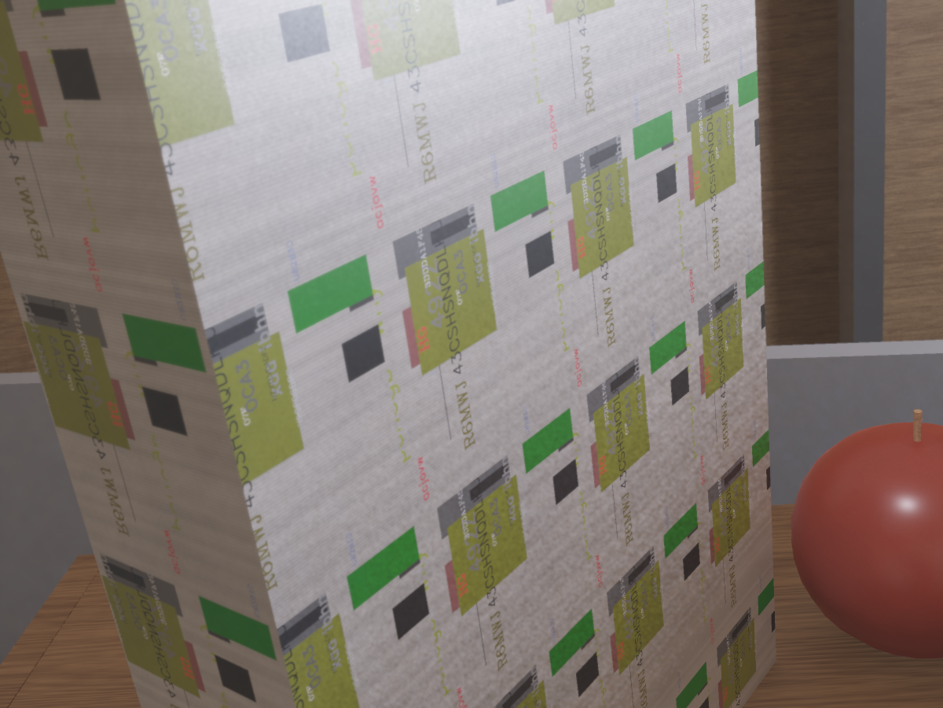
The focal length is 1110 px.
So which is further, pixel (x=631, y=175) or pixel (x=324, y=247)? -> pixel (x=631, y=175)
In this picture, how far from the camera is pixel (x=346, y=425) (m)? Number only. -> 0.193
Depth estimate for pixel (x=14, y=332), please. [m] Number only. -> 2.850
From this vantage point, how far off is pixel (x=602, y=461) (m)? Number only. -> 0.264
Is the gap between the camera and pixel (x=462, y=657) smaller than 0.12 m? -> no
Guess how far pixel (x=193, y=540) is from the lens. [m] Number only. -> 0.192
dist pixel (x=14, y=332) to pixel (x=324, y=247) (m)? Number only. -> 2.904
